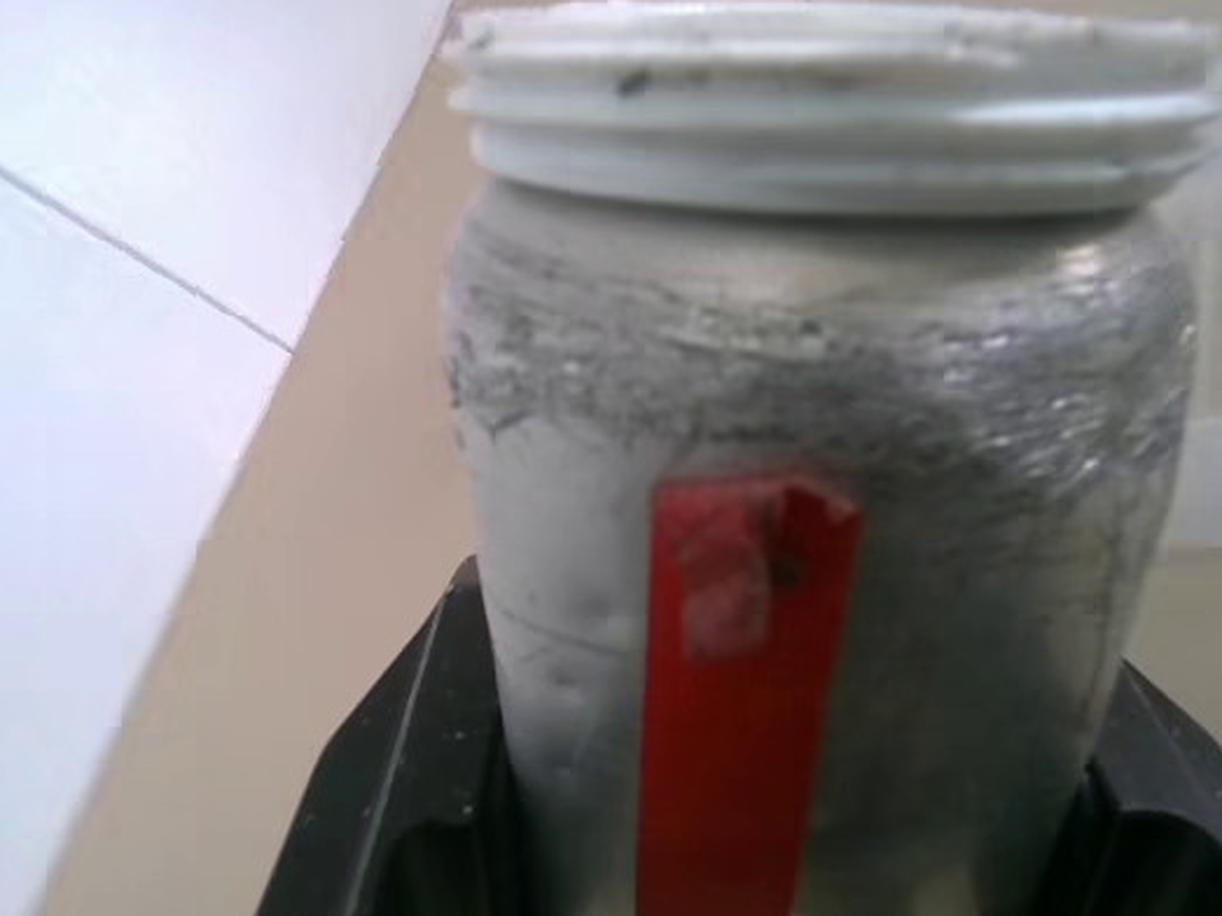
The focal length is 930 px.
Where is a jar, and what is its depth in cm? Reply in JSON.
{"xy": [875, 337], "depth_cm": 5.2}
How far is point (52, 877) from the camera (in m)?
0.44
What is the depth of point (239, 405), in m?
0.59
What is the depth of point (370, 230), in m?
0.61
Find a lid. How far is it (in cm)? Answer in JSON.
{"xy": [776, 106], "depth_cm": 5.0}
